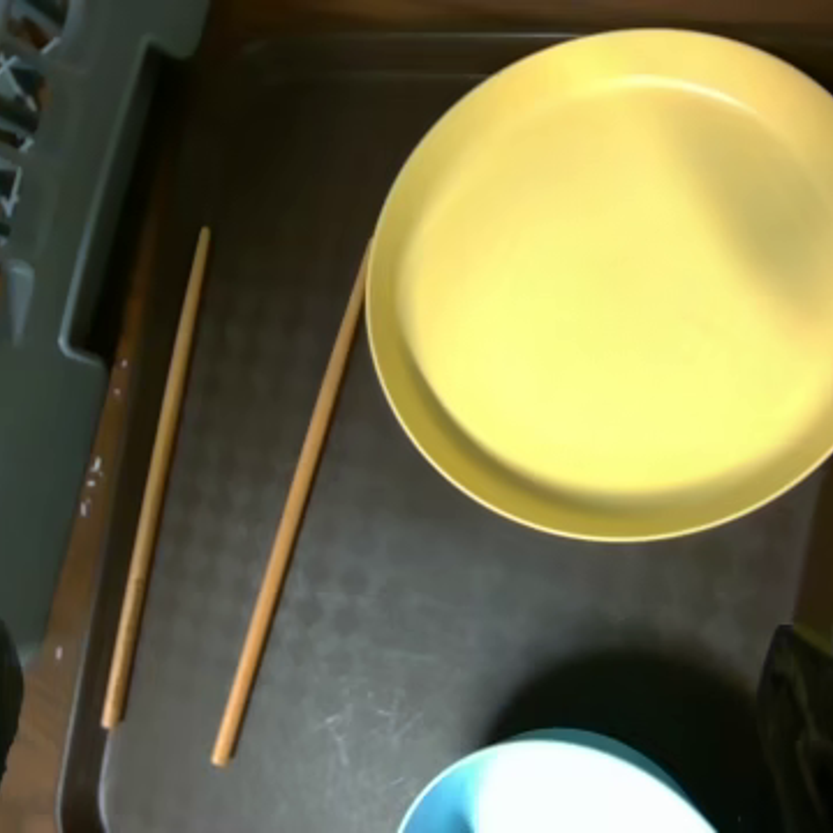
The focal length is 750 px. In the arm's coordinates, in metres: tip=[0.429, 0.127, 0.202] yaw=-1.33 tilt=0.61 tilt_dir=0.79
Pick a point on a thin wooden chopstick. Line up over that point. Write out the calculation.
Thin wooden chopstick: at (151, 500)
Going straight down, the gripper lands at: (569, 547)
Offset right in the image ≈ -0.192 m
Offset up in the image ≈ 0.015 m
Image right, in the arm's axes = (cos(yaw), sin(yaw)) = (cos(-1.33), sin(-1.33)) = (0.238, -0.971)
Image up, in the arm's axes = (-sin(yaw), cos(yaw)) = (0.971, 0.238)
Move = offset right × image right + offset up × image up = -0.192 × (0.238, -0.971) + 0.015 × (0.971, 0.238) = (-0.031, 0.190) m
Goal = tip + move = (0.429, 0.127) + (-0.031, 0.190) = (0.398, 0.317) m
Length of the move = √((-0.031)² + 0.190²) = 0.193 m
Lined up before moving (within 0.02 m)? 0.193 ≥ 0.02, so no
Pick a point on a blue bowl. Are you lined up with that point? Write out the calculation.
Blue bowl: at (558, 778)
Going straight down, the gripper lands at: (569, 547)
Offset right in the image ≈ -0.004 m
Offset up in the image ≈ -0.082 m
Image right, in the arm's axes = (cos(yaw), sin(yaw)) = (cos(-1.33), sin(-1.33)) = (0.238, -0.971)
Image up, in the arm's axes = (-sin(yaw), cos(yaw)) = (0.971, 0.238)
Move = offset right × image right + offset up × image up = -0.004 × (0.238, -0.971) + (-0.082) × (0.971, 0.238) = (-0.081, -0.016) m
Goal = tip + move = (0.429, 0.127) + (-0.081, -0.016) = (0.348, 0.111) m
Length of the move = √((-0.081)² + (-0.016)²) = 0.083 m
Lined up (within 0.02 m)? 0.083 ≥ 0.02, so no
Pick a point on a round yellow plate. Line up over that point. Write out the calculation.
Round yellow plate: at (635, 267)
Going straight down, the gripper lands at: (569, 547)
Offset right in the image ≈ 0.027 m
Offset up in the image ≈ 0.106 m
Image right, in the arm's axes = (cos(yaw), sin(yaw)) = (cos(-1.33), sin(-1.33)) = (0.238, -0.971)
Image up, in the arm's axes = (-sin(yaw), cos(yaw)) = (0.971, 0.238)
Move = offset right × image right + offset up × image up = 0.027 × (0.238, -0.971) + 0.106 × (0.971, 0.238) = (0.109, -0.001) m
Goal = tip + move = (0.429, 0.127) + (0.109, -0.001) = (0.538, 0.126) m
Length of the move = √(0.109² + (-0.001)²) = 0.109 m
Lined up before moving (within 0.02 m)? 0.109 ≥ 0.02, so no
